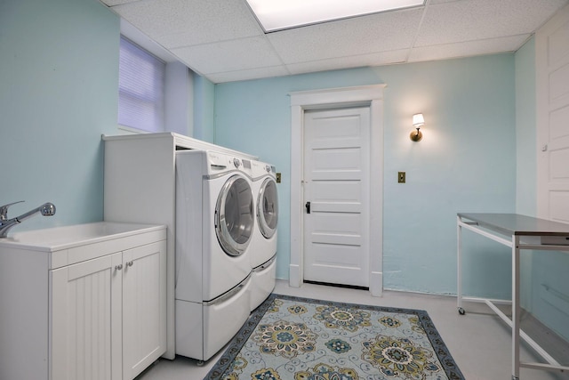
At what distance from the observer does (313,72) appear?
274 cm

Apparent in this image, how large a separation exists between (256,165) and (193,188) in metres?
0.75

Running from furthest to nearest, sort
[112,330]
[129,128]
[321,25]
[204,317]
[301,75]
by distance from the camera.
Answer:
[301,75], [129,128], [321,25], [204,317], [112,330]

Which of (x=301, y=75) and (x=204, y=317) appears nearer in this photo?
(x=204, y=317)

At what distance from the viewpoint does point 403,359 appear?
1563 millimetres

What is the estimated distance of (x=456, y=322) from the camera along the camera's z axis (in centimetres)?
200

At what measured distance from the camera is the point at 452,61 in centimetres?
240

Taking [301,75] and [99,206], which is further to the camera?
[301,75]

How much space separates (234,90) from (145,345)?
2642 mm

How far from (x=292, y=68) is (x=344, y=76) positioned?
57cm

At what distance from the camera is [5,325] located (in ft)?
3.56

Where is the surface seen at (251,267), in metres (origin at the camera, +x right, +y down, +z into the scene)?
(-0.28, 0.64, 2.04)

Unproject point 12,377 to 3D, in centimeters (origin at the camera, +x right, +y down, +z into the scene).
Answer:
(-117, 81, 106)

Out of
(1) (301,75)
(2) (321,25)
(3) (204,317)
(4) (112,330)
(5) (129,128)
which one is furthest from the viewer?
(1) (301,75)

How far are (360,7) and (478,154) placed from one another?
174 cm

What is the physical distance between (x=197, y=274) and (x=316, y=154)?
185cm

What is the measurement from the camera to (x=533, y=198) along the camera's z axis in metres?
2.04

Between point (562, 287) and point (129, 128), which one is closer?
point (562, 287)

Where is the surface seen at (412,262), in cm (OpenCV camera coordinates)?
(130, 74, 250)

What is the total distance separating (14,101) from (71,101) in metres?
0.29

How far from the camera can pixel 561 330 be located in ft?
5.63

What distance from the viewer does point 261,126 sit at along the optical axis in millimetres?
2914

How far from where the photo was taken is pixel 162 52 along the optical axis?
264cm
